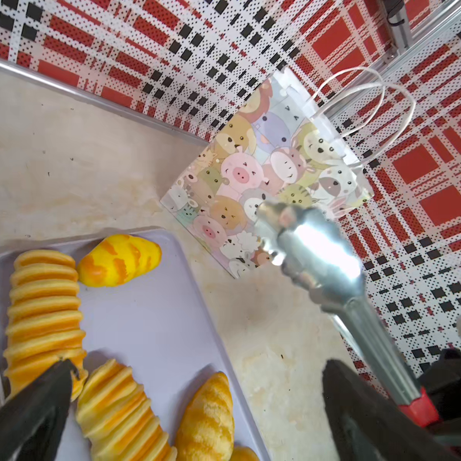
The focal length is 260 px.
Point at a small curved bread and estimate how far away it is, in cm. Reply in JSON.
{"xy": [206, 431], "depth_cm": 28.9}
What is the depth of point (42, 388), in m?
0.080
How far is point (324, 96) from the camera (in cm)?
74.8
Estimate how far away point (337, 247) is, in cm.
15.6
